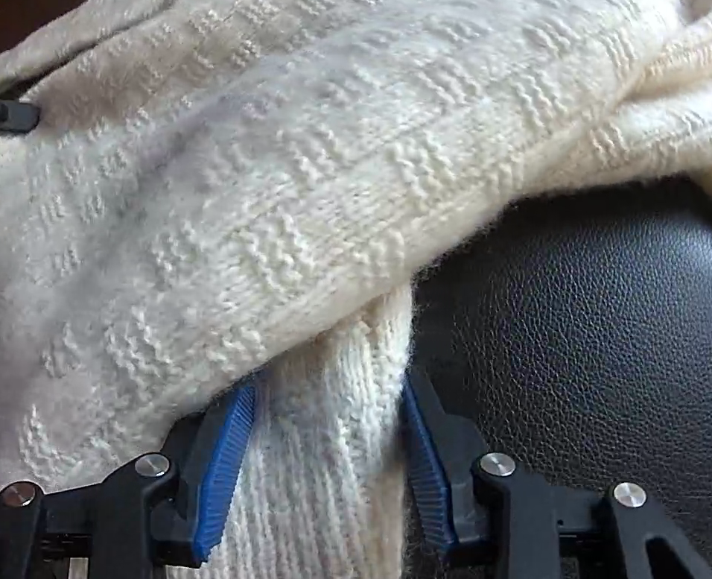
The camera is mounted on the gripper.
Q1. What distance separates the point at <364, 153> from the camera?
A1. 0.112m

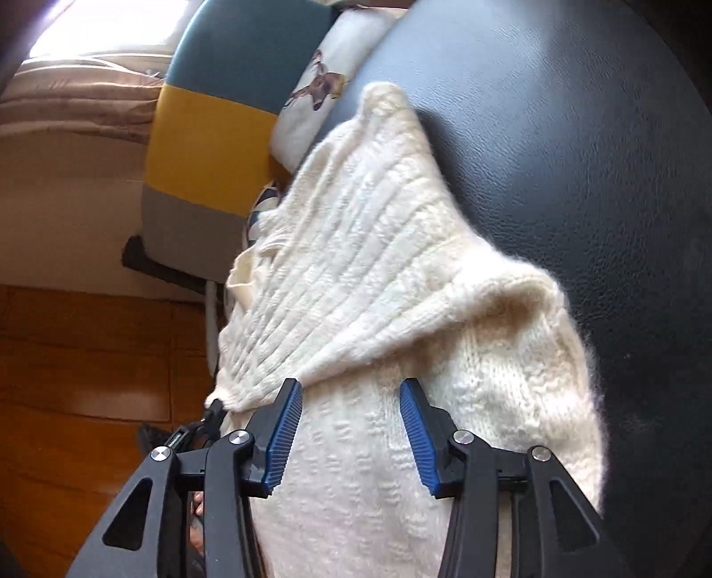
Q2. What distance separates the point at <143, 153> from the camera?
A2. 0.737m

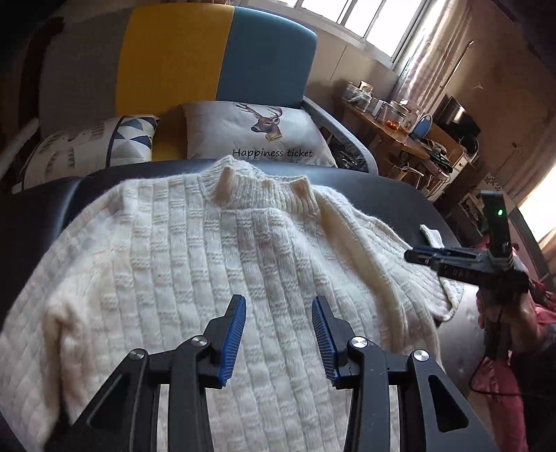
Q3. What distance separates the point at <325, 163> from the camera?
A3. 0.711m

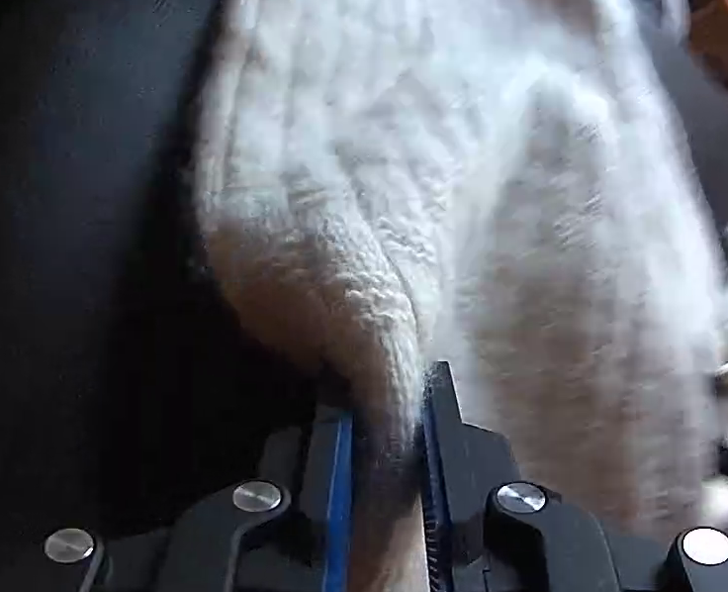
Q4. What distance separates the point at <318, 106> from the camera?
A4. 0.190m

